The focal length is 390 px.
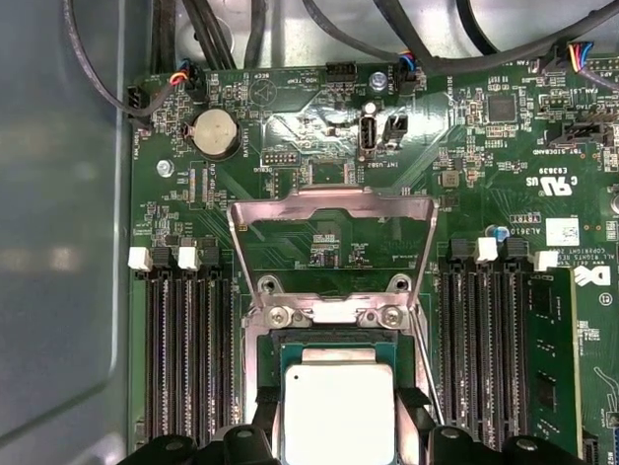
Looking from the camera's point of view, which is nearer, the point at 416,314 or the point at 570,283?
the point at 570,283

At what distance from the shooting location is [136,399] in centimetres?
16.6

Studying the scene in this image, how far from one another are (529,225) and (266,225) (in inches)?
4.34

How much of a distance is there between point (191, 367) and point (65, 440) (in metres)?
0.049

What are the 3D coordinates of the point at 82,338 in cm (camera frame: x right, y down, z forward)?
(-8.5, 3.9, 14.4)

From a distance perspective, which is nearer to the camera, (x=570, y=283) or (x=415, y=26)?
(x=570, y=283)

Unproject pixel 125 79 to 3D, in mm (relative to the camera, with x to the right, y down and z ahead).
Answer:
(-82, -68, 173)

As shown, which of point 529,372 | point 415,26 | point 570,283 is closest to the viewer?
point 570,283

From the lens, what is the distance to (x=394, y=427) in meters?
0.141

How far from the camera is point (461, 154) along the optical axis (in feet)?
0.541

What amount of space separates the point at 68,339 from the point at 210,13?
156mm

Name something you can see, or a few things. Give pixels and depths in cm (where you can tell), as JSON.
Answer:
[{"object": "coin battery", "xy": [216, 132], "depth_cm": 16.7}, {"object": "cpu cover", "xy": [334, 203]}]

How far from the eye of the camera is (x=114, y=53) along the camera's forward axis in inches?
6.57

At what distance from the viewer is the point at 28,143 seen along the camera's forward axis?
120 mm

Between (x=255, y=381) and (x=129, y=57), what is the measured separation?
0.508 ft

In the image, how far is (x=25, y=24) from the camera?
0.393 ft

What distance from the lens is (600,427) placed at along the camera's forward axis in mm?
154

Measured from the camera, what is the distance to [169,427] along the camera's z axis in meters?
0.164
